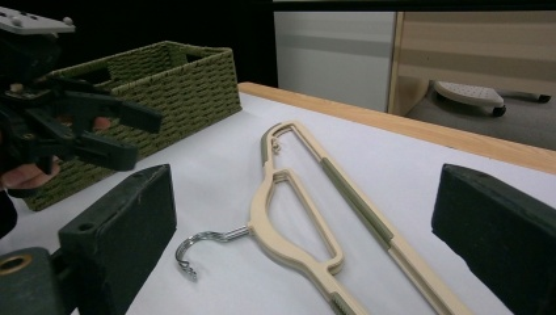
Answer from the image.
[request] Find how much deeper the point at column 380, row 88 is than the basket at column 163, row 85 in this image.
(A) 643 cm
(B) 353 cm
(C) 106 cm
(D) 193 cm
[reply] (C)
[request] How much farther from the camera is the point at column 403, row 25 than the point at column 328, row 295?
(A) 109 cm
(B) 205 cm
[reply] (A)
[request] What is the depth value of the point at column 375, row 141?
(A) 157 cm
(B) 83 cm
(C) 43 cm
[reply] (C)
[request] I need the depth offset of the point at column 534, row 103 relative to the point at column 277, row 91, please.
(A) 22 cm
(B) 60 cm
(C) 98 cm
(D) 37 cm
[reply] (C)
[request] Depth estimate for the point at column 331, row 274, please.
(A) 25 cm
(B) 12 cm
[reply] (A)
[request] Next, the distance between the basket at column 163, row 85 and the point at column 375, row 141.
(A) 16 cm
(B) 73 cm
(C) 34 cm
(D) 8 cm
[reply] (C)
